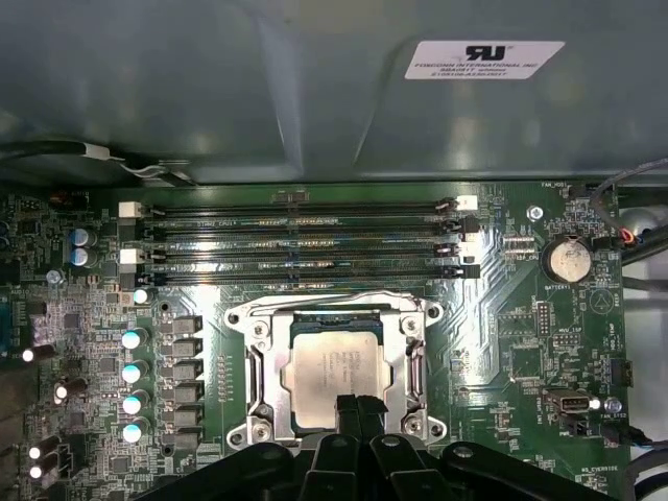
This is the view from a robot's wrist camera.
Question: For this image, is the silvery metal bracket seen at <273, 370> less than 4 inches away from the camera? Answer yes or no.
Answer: No

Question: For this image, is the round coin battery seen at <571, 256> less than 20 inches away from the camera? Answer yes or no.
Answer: Yes

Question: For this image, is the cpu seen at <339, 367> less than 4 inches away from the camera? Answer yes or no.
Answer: No

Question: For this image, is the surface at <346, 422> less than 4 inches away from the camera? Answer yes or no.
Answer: No

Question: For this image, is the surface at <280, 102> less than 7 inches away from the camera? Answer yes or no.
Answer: Yes

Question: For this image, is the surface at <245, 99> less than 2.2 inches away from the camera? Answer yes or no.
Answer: No

